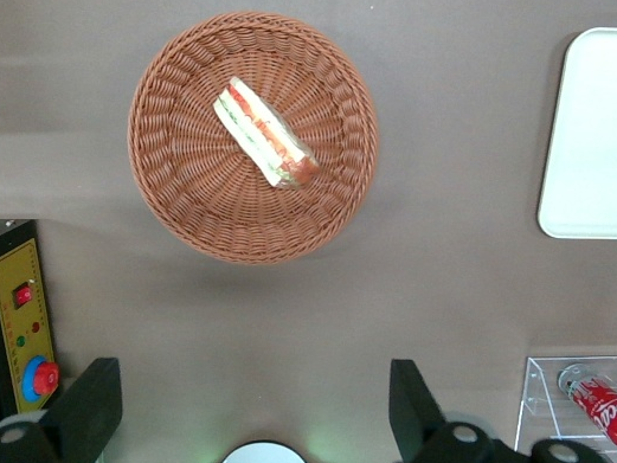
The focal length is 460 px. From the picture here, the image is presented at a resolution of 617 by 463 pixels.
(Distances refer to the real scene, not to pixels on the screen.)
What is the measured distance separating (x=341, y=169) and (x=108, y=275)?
0.353 metres

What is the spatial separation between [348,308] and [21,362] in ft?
1.411

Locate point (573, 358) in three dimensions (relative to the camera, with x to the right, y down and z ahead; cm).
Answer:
(39.3, 18.8, 69.6)

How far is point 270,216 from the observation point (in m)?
0.601

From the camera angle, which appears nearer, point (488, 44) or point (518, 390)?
point (488, 44)

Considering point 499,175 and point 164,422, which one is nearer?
point 499,175

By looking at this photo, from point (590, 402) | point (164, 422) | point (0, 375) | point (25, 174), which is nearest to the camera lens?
point (0, 375)

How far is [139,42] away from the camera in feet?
1.786

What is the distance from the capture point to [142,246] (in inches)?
24.43

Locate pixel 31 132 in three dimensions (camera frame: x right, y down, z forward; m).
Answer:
(-0.355, -0.127, 0.570)

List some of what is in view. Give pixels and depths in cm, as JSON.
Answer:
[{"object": "round reddish-brown wicker basket", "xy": [185, 166], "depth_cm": 57.9}, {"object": "yellow panel", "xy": [11, 308], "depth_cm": 54.1}, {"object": "cream tray", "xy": [611, 130], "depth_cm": 59.5}, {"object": "sandwich", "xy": [264, 133], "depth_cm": 48.6}]

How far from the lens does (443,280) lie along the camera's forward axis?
653mm

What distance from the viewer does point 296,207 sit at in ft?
1.967

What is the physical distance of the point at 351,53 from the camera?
0.559 metres

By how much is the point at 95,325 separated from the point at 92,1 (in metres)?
0.429

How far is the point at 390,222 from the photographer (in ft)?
2.049

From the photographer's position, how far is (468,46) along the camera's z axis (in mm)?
562

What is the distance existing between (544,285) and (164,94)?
573mm
